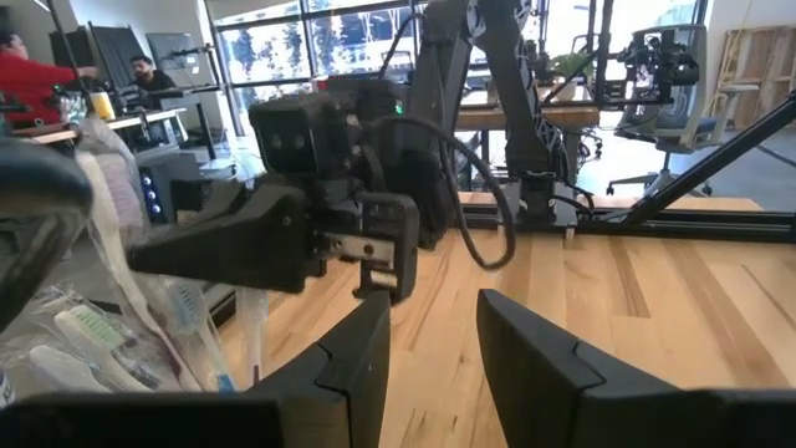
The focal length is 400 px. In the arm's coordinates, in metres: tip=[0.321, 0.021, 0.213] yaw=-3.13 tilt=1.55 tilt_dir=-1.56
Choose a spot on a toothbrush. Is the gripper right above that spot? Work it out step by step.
Toothbrush: pixel (187, 296)
Where the gripper would land: below the image
Offset right in the image ≈ -0.130 m
Offset up in the image ≈ 0.096 m
Image right, in the arm's axes = (cos(yaw), sin(yaw)) = (cos(-3.13), sin(-3.13)) = (-1.000, -0.012)
Image up, in the arm's axes = (-sin(yaw), cos(yaw)) = (0.012, -1.000)
Move = offset right × image right + offset up × image up = -0.130 × (-1.000, -0.012) + 0.096 × (0.012, -1.000) = (0.131, -0.094) m
Target = tip + move = (0.321, 0.021) + (0.131, -0.094) = (0.452, -0.073) m
Length of the move = √(0.131² + (-0.094)²) = 0.161 m
Lined up (within 0.02 m)? 0.161 ≥ 0.02, so no
